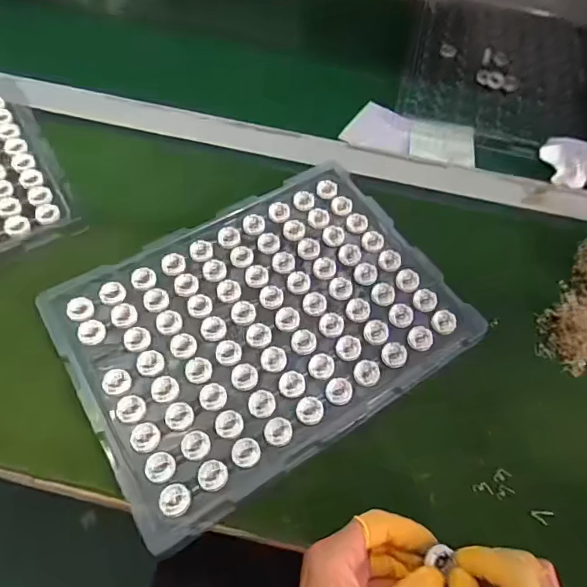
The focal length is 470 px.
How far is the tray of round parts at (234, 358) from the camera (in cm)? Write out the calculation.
Opposite edges: (91, 429), (440, 269)
Physical size: about 36.5 cm
Size in pixels = sqrt((440 - 91)^2 + (429 - 269)^2) = 384 px
Distance = focal length * physical size / size in pixels = 470 * 36.5 / 384 = 44.7 cm
